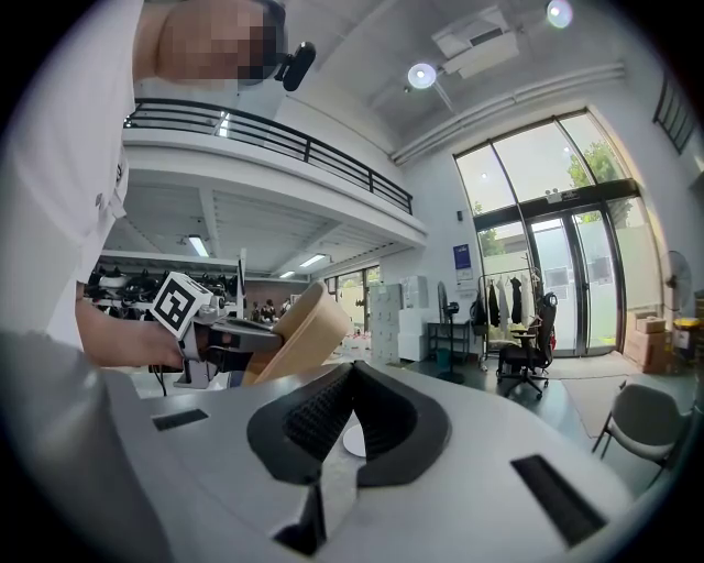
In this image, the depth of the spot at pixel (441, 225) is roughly 3.16 meters.
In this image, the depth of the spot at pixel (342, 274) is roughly 5.61 meters.
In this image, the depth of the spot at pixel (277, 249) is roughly 3.93 meters.
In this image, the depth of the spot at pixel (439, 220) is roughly 3.20 meters.
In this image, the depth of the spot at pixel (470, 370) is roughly 2.12 meters.
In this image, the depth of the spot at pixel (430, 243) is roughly 3.34 meters.
